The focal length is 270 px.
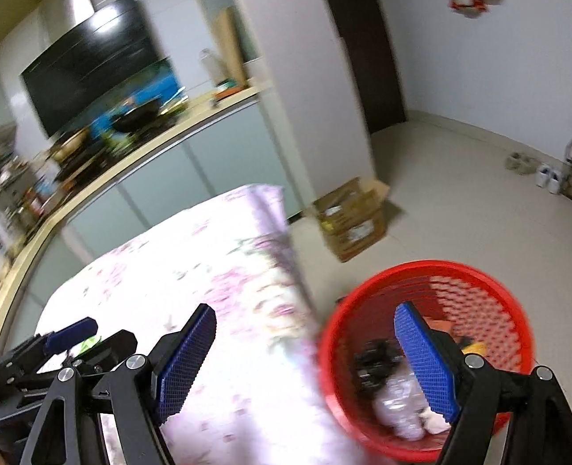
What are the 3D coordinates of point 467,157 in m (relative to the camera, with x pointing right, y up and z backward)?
(1.167, 0.499, -1.437)

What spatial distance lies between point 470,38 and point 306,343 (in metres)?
1.976

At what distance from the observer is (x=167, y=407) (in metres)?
0.065

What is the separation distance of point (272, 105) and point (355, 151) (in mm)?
407

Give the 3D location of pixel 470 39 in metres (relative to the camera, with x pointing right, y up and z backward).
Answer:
(1.153, 1.264, -1.105)

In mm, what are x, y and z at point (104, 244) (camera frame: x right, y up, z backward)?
(-922, -58, -1158)

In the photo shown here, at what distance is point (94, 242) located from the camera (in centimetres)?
113.1

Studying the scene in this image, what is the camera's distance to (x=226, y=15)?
2.848 ft

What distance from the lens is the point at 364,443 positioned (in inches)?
6.20

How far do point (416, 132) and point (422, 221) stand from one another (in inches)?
43.42

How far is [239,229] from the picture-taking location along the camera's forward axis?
0.418m

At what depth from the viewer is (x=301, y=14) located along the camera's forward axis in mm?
755

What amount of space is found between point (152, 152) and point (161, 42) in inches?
32.04

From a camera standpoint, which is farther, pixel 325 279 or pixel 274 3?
pixel 325 279

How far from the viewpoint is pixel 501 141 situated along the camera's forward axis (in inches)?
53.70

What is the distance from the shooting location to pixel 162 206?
1.200m

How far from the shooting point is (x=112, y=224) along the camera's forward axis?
113.4 centimetres

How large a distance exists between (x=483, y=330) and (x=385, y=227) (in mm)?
1065

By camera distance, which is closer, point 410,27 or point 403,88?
point 410,27

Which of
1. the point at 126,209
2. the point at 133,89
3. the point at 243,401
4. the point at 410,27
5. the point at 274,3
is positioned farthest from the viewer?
the point at 410,27

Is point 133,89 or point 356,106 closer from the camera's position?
point 356,106

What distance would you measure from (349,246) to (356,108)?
1.954 ft

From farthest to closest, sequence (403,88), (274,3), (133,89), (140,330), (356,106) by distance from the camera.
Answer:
(403,88) > (133,89) > (356,106) > (274,3) > (140,330)
